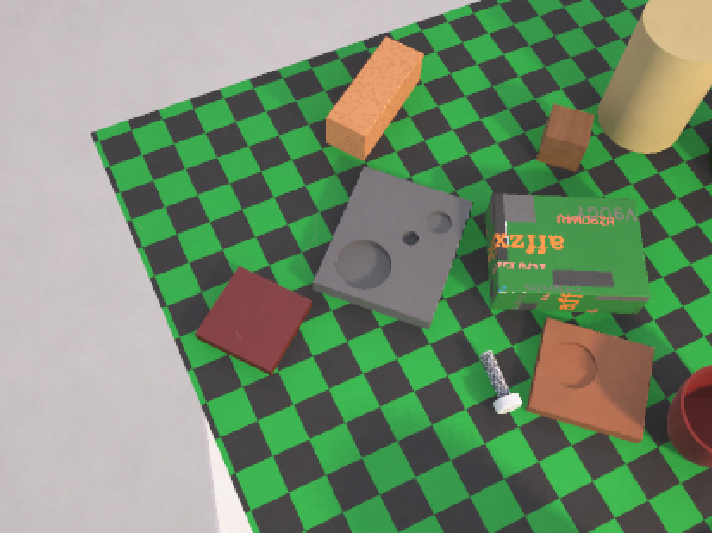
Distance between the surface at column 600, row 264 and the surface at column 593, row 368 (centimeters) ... 6
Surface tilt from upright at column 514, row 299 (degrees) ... 2
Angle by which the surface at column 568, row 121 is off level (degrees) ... 0
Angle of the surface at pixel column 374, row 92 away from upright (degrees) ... 90
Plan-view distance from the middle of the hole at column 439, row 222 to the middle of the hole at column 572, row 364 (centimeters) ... 12
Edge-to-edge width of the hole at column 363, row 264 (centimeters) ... 3
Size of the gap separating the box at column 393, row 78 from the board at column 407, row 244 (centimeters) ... 1
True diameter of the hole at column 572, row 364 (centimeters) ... 3
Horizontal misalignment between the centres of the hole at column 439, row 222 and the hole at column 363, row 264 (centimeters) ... 6
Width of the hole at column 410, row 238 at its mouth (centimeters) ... 1
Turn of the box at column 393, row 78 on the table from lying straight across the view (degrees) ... 60
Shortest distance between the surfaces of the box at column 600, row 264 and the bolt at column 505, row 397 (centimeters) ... 3
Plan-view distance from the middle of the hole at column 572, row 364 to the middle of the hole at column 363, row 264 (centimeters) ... 13
